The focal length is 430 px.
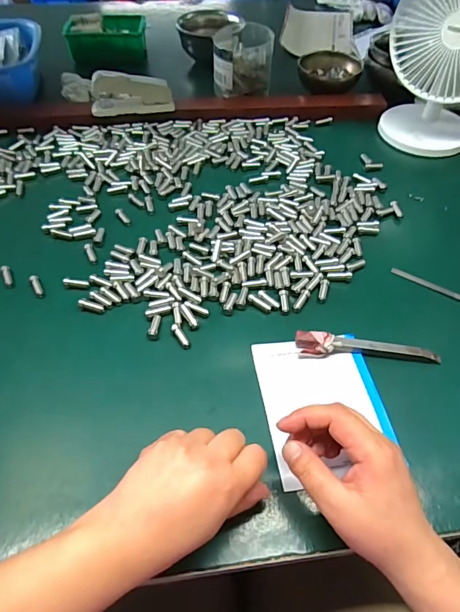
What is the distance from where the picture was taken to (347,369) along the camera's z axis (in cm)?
41.5

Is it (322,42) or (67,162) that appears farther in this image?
(322,42)

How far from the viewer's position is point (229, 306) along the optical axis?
0.455m

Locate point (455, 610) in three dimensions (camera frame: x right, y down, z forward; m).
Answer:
(0.138, 0.187, 0.264)

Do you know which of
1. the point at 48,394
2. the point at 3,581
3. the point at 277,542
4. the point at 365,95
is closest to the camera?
the point at 3,581

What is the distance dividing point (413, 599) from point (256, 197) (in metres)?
0.457

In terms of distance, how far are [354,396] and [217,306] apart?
165 mm

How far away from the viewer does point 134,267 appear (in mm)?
488

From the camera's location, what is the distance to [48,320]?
0.449 metres

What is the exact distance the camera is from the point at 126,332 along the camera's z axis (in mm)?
440

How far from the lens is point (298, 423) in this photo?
31.1 cm

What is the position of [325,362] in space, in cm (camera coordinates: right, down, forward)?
(9.3, 5.6, 42.0)

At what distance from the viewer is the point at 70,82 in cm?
76.4

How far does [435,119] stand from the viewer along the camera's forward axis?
2.331 feet

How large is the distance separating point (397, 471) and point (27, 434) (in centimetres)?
29.9

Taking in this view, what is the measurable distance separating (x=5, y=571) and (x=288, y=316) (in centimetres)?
31.8

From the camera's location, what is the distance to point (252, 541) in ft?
1.041

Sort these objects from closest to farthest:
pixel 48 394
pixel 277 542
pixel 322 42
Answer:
pixel 277 542, pixel 48 394, pixel 322 42

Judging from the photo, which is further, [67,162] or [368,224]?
[67,162]

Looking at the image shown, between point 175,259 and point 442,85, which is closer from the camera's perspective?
point 175,259

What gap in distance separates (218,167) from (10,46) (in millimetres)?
485

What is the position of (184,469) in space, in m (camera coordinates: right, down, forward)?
(-0.029, 0.106, 0.278)

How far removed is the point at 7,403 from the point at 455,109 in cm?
82.0
